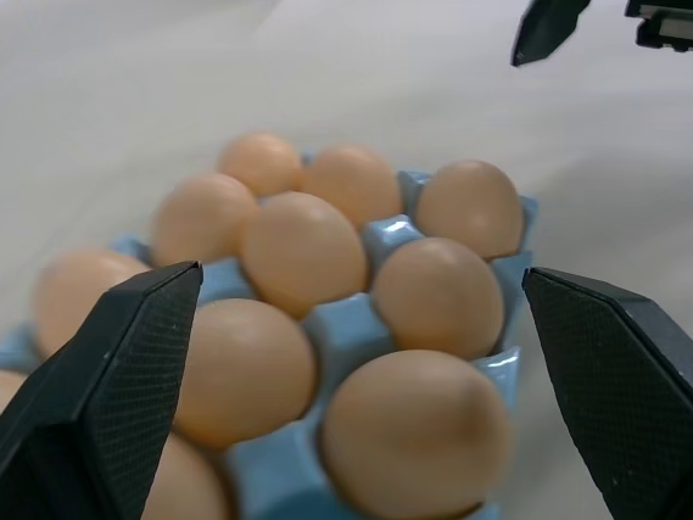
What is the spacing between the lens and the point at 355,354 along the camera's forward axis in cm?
14.2

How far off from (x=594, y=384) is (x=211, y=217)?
13.0 centimetres

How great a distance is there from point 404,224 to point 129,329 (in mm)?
128

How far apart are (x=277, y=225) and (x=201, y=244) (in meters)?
0.029

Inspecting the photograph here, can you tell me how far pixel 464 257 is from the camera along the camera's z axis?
0.523 ft

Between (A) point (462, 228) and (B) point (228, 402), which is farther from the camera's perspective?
(A) point (462, 228)

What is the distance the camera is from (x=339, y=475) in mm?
118

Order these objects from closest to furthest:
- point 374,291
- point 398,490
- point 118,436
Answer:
1. point 118,436
2. point 398,490
3. point 374,291

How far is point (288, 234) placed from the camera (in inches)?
6.30

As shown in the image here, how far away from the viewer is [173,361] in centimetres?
8.4

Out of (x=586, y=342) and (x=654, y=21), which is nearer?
(x=586, y=342)

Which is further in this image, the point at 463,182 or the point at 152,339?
the point at 463,182

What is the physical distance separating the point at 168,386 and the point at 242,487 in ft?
0.152

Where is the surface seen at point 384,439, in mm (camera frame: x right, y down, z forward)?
(8, 41, 111)

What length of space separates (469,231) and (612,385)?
10.8 cm

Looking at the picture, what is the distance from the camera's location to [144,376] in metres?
0.070

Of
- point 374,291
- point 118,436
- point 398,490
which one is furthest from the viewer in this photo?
point 374,291

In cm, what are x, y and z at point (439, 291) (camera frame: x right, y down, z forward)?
(2.8, 1.0, 14.9)

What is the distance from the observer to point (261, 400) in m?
0.124

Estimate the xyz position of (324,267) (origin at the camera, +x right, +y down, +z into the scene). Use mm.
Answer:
(-7, 2, 157)

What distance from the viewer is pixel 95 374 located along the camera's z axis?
2.35 inches

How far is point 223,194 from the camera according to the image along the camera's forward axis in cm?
17.3

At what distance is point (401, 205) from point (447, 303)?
64 millimetres
